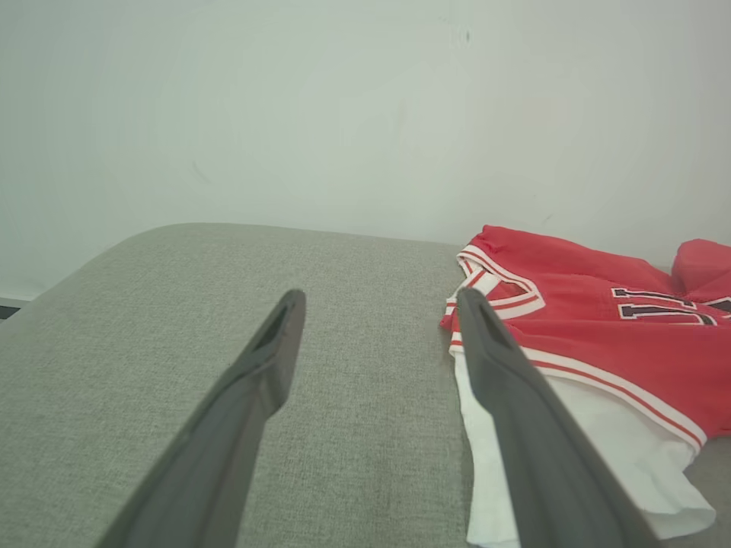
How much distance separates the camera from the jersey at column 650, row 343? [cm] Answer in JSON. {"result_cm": 23.7}
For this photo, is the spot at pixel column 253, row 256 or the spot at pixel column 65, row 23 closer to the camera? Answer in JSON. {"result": "spot at pixel column 253, row 256"}
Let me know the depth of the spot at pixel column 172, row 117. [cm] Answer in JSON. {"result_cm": 58.0}
